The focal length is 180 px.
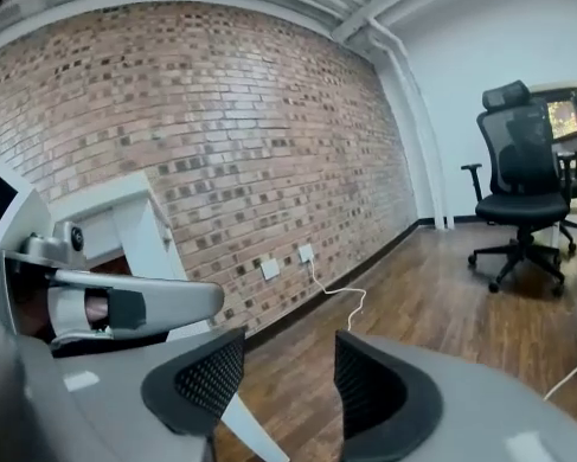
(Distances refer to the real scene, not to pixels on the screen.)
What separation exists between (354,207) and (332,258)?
437mm

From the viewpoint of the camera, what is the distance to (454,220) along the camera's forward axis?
159.2 cm

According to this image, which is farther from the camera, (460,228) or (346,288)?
(460,228)

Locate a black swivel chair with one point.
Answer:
(520, 165)

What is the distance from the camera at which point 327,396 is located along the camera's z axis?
45.7cm

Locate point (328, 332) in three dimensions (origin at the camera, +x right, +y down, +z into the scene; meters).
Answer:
(0.197, 0.494, 0.786)

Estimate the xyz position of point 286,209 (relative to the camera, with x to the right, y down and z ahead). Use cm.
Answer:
(-1.3, -11.8, 96.2)

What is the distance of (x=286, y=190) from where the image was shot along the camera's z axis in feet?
3.180

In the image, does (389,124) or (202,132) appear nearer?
(202,132)

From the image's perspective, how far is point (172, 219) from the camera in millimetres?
667

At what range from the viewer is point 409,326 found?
64.1 centimetres

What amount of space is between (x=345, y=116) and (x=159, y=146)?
1.329 metres

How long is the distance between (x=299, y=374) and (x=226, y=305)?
434mm

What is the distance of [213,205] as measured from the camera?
0.764 metres

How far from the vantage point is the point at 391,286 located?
100.1cm

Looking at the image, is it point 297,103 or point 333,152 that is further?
point 333,152

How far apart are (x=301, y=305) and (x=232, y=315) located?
1.302 feet

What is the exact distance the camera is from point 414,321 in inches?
25.79
